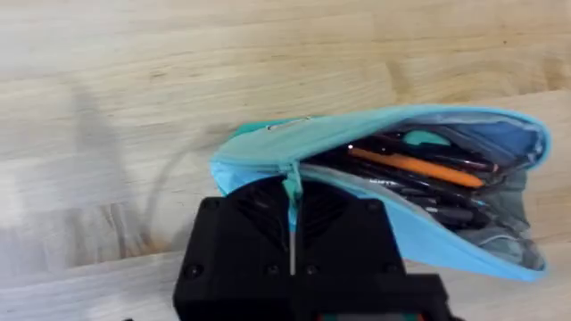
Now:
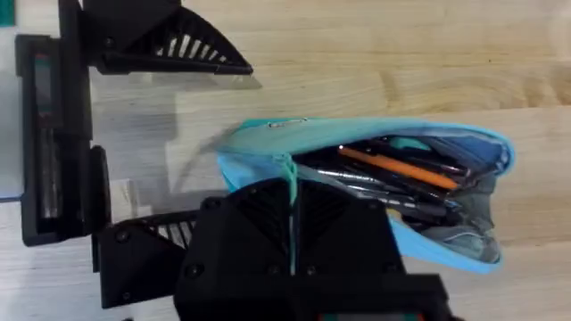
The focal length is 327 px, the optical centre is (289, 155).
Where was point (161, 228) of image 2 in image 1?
moved
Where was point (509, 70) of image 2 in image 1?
[526, 52]
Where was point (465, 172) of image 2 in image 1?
[491, 167]
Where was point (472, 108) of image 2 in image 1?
[489, 95]
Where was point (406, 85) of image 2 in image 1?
[416, 74]
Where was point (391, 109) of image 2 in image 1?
[401, 102]
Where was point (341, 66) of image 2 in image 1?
[343, 58]
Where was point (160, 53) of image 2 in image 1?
moved
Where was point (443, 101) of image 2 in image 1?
[458, 89]
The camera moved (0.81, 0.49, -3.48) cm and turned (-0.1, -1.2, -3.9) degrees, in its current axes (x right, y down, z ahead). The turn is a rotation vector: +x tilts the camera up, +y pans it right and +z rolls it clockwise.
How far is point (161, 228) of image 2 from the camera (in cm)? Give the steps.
Match in image 1: it moved, so can't triangulate
Depth by eye ≈ 18.7 cm
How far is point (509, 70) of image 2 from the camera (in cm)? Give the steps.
Match in image 1: (526, 52)
Lens distortion: small
Without the rotation = (526, 52) rotated by (0.1, 1.2, 3.9) degrees = (543, 67)
Parallax in x = 543 − 509 = 34 px
Pixels from centre = 543 − 289 = 254 px
Depth = (focal length × move right − pixels from centre × move ahead) ÷ parallax = (327 × 0.81 − 254 × (-3.48)) ÷ 34 = (264.87 − (-883.92)) ÷ 34 = 1148.79 ÷ 34 = 33.8 cm
